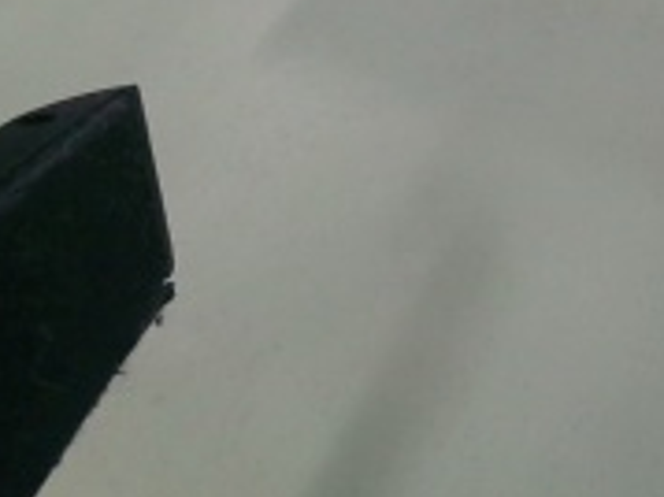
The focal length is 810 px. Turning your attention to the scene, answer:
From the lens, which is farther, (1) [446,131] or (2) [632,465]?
(1) [446,131]

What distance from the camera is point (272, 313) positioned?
186 millimetres

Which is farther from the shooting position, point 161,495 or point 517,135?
point 517,135

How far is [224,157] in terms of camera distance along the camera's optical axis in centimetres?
20.1

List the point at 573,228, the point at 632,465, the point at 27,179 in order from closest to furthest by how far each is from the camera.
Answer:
the point at 27,179, the point at 632,465, the point at 573,228

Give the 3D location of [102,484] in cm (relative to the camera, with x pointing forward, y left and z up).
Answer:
(17.4, 4.3, -4.6)

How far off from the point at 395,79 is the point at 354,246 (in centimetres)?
4.8

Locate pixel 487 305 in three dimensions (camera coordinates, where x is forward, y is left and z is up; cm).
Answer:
(18.4, -3.6, -1.3)

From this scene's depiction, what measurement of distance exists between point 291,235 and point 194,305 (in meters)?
0.03

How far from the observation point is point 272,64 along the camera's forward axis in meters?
0.21

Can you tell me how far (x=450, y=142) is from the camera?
201 millimetres

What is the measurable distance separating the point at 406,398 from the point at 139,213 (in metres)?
0.10

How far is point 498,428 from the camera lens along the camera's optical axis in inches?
6.84

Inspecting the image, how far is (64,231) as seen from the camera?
7.8 centimetres

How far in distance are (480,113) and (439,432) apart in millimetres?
81

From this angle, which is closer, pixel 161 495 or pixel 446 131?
pixel 161 495

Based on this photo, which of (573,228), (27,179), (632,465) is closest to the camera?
(27,179)

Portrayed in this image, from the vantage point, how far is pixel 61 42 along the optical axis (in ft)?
0.70

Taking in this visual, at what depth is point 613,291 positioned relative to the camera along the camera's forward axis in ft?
0.60

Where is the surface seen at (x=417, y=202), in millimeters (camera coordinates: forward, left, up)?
(195, -21, 11)

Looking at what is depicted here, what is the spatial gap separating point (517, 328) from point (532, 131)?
53 millimetres

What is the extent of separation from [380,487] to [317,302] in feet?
0.14

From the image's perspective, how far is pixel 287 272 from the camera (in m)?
0.19
